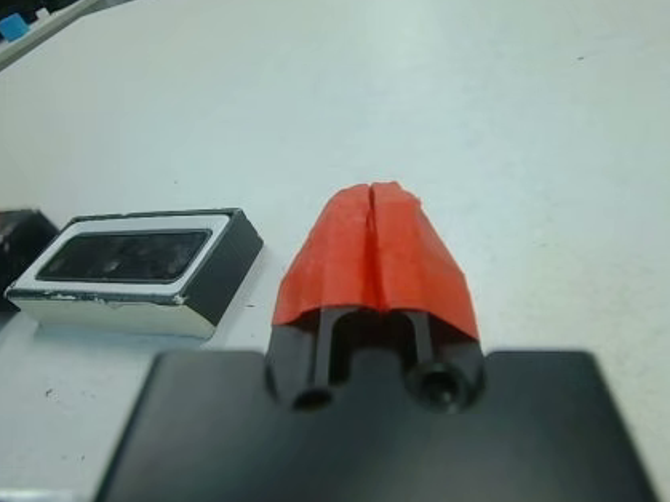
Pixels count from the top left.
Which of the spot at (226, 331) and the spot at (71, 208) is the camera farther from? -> spot at (71, 208)
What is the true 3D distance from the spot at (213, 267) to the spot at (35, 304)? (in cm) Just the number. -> 8.9
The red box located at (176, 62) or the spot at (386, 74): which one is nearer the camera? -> Not in the image
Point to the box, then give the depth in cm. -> (48, 280), 20.8 cm
